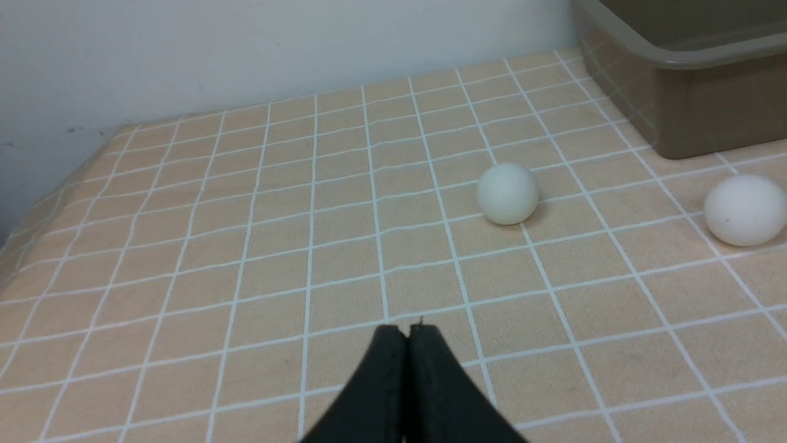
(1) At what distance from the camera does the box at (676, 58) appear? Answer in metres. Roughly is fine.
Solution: The box at (676, 58) appears at a camera distance of 0.31 m.
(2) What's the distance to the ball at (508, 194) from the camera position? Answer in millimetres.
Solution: In this image, the depth of the ball at (508, 194) is roughly 342 mm.
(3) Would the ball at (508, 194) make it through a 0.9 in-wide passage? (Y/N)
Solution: N
